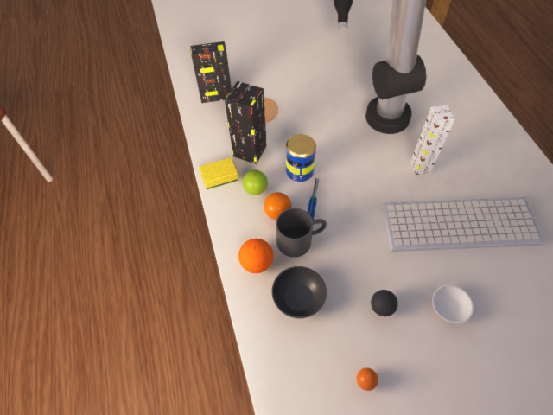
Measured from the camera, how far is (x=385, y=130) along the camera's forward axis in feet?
4.06

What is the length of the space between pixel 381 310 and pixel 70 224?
1.58m

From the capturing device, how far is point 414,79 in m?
1.12

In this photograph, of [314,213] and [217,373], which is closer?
[314,213]

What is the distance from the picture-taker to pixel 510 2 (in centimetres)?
284.8

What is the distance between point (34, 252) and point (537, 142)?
95.44 inches

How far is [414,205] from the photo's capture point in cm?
110.4

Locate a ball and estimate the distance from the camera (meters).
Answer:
[367, 379], 0.862 meters

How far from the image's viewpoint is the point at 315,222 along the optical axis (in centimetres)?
101.5

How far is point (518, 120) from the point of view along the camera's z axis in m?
2.30

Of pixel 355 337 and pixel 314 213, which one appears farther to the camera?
pixel 314 213

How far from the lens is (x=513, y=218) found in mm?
1079

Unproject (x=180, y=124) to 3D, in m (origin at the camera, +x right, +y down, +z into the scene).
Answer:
(-0.501, -0.429, 2.325)

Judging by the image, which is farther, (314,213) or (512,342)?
(314,213)

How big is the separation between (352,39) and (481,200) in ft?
2.29

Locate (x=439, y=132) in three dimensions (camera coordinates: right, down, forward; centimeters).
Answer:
(37.9, -17.4, 104.0)

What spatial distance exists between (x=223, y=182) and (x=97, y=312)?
980 millimetres

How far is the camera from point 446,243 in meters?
1.05

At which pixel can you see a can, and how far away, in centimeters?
(300, 157), 108.0 centimeters
